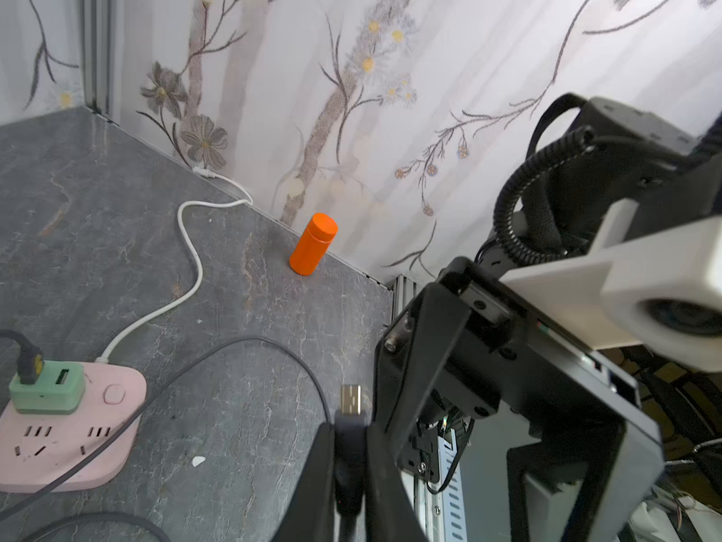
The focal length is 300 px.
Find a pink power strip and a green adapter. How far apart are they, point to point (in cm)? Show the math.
Pink power strip: pixel (37, 445), depth ≈ 25.1 cm
Green adapter: pixel (52, 396), depth ≈ 24.5 cm
Offset across the image ≈ 4.4 cm
Depth offset = 25.1 − 24.5 = 0.6 cm
Total distance = √(offset across the image² + depth offset²) = √(4.4² + 0.6²) = 4.4 cm
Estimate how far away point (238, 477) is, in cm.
33.4
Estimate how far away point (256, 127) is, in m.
0.62
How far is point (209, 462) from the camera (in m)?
0.33
